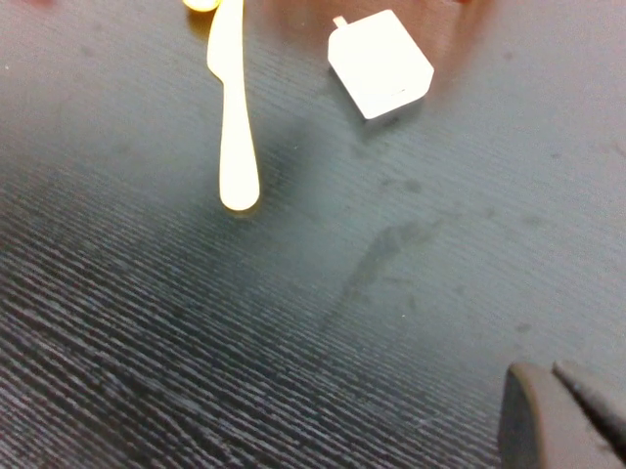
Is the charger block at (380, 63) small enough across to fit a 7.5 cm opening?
Yes
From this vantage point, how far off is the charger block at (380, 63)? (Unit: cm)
36.5
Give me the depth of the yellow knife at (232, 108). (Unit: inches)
14.9
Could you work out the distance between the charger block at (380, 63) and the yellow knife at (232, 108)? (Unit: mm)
97
